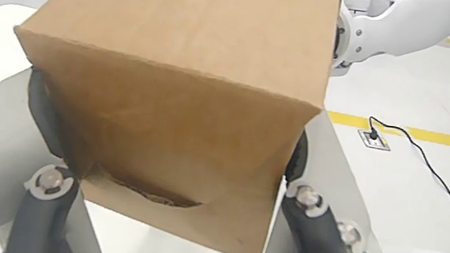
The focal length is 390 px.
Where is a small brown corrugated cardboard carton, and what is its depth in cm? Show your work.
Pixel: (184, 57)
Edge pixels: (21, 43), (315, 113)
Apparent size = √((315 − 21)² + (113 − 43)²) = 302 px
Real size ≈ 7.5 cm
Distance from the camera = focal length × real size / apparent size = 390 × 7.5 / 302 = 9.7 cm
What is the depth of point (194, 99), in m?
0.09
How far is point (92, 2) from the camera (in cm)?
10.3
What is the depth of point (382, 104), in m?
2.04
